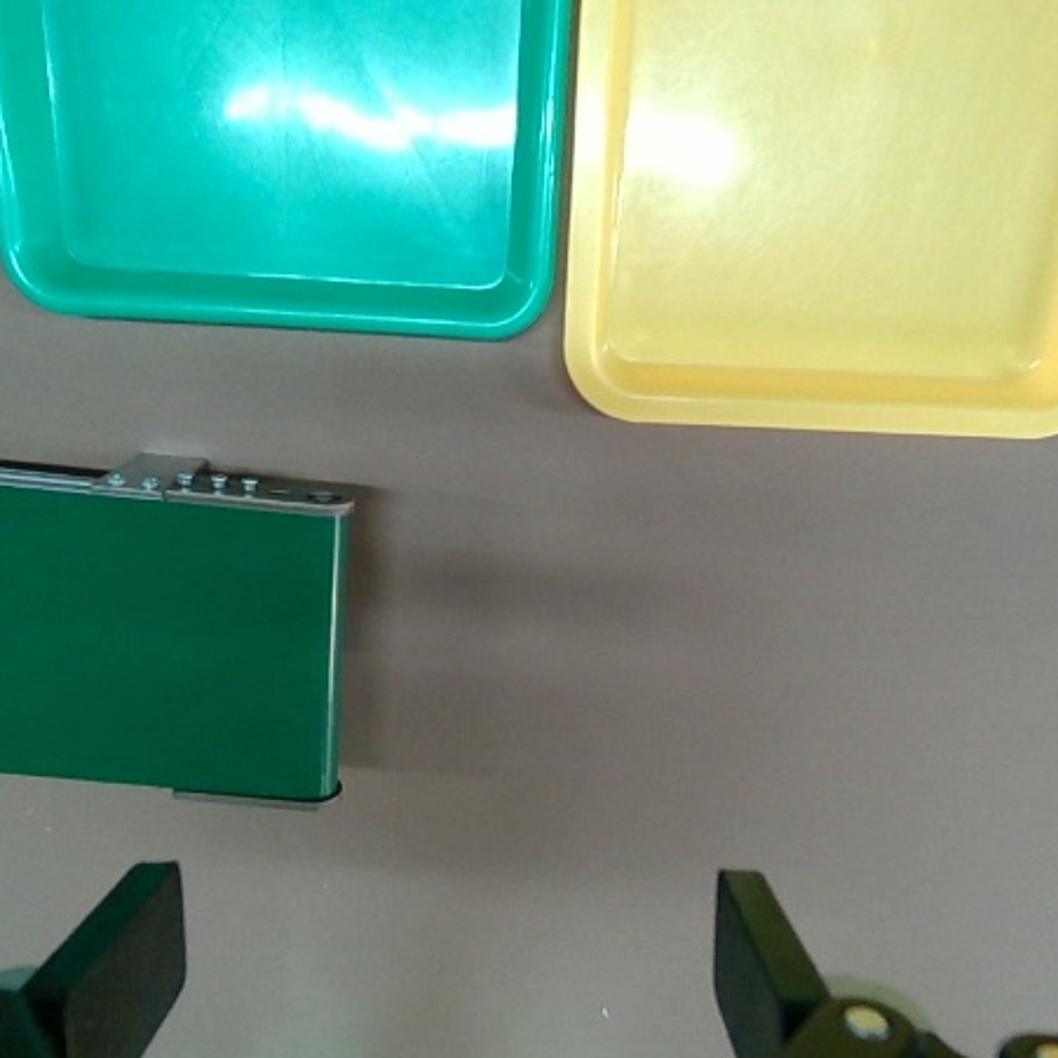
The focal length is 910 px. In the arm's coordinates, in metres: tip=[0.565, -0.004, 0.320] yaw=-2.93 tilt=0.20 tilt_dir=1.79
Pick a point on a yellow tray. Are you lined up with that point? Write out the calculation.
Yellow tray: at (869, 212)
Going straight down, the gripper lands at: (488, 485)
Offset right in the image: about 0.182 m
Offset up in the image: about 0.133 m
Image right, in the arm's axes = (cos(yaw), sin(yaw)) = (cos(-2.93), sin(-2.93)) = (-0.978, -0.210)
Image up, in the arm's axes = (-sin(yaw), cos(yaw)) = (0.210, -0.978)
Move = offset right * image right + offset up * image up = 0.182 * (-0.978, -0.210) + 0.133 * (0.210, -0.978) = (-0.150, -0.168) m
New position = tip + move = (0.565, -0.004) + (-0.150, -0.168) = (0.415, -0.172) m
Length of the move = sqrt((-0.150)^2 + (-0.168)^2) = 0.225 m
Lined up (within 0.02 m)? 0.225 >= 0.02, so no
